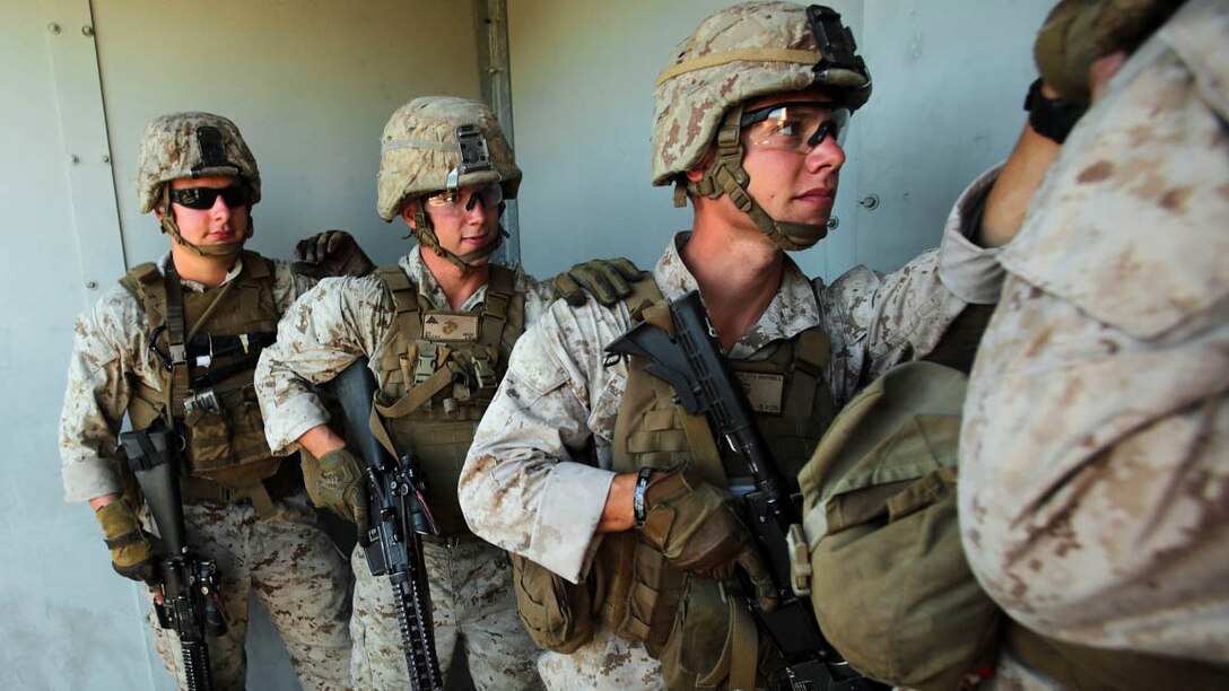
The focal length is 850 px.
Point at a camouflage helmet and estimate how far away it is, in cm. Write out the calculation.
Position in the image: (442, 151)
Opposite edges: (380, 165), (506, 138)
Span in pixels = sqrt((506 - 380)**2 + (165 - 138)**2) = 129 px
Real span ~ 25.5 cm
Distance from the camera = focal length * real span / span in pixels = 850 * 25.5 / 129 = 168.0 cm
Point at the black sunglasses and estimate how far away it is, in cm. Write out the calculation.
Position in the image: (209, 197)
Opposite edges: (171, 198), (246, 194)
Span in pixels = sqrt((246 - 171)**2 + (198 - 194)**2) = 75 px
Real span ~ 16.0 cm
Distance from the camera = focal length * real span / span in pixels = 850 * 16.0 / 75 = 181.3 cm
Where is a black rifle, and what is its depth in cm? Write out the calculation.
Position in the image: (394, 527)
Opposite edges: (355, 360), (434, 690)
Span in pixels = sqrt((434 - 355)**2 + (690 - 360)**2) = 339 px
Real span ~ 59.3 cm
Distance from the camera = focal length * real span / span in pixels = 850 * 59.3 / 339 = 148.7 cm
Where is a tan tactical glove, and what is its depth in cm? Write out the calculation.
Position in the image: (702, 531)
Opposite edges: (650, 482), (777, 600)
Span in pixels = sqrt((777 - 650)**2 + (600 - 482)**2) = 173 px
Real span ~ 21.0 cm
Distance from the camera = focal length * real span / span in pixels = 850 * 21.0 / 173 = 103.2 cm
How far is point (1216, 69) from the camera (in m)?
0.55
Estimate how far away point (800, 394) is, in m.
1.13
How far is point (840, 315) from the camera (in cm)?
121.6
